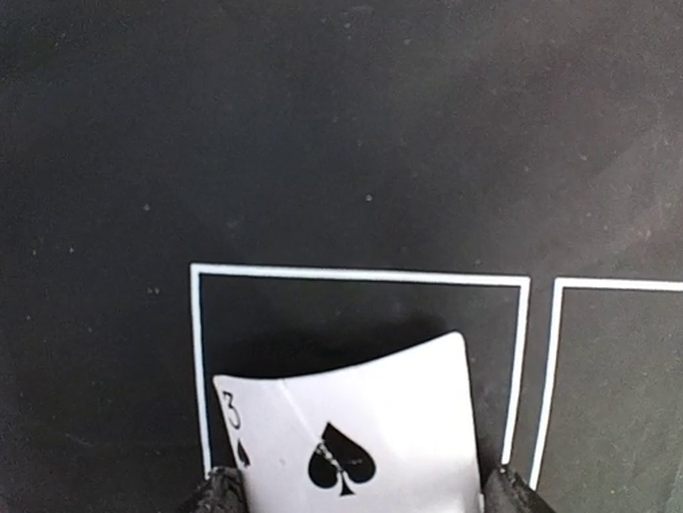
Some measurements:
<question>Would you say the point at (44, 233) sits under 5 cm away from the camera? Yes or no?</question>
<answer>No</answer>
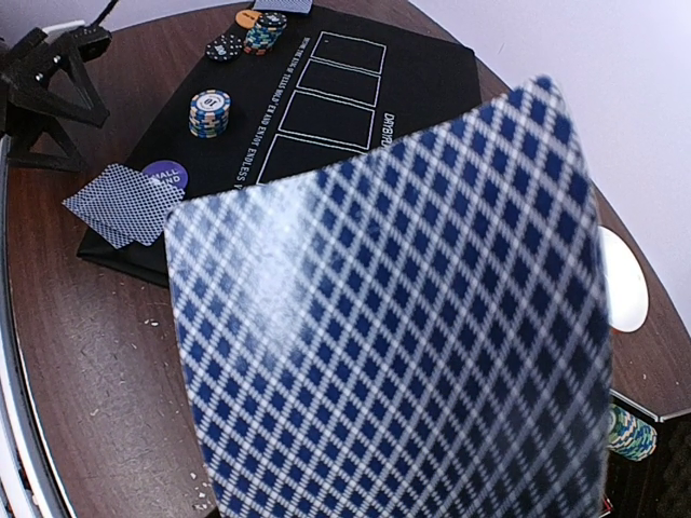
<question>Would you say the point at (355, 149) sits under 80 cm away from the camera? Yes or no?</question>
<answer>Yes</answer>
